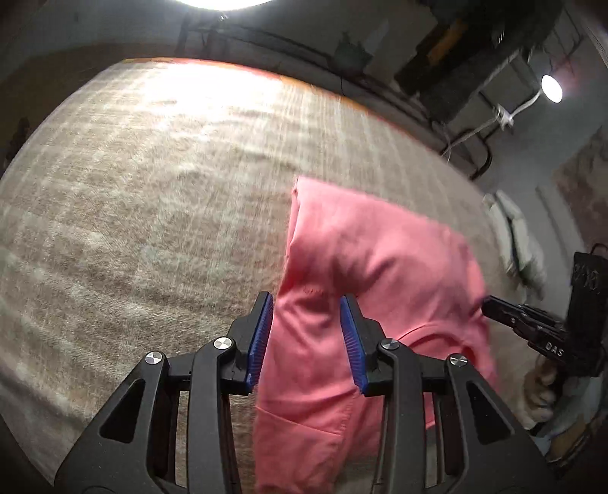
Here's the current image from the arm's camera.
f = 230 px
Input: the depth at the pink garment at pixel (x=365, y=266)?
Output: 0.153 m
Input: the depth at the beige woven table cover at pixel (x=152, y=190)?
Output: 0.142 m
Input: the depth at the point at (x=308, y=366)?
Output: 0.113 m
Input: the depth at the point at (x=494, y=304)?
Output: 0.182 m
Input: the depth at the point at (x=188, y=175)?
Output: 0.159 m
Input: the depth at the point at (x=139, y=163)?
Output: 0.147 m
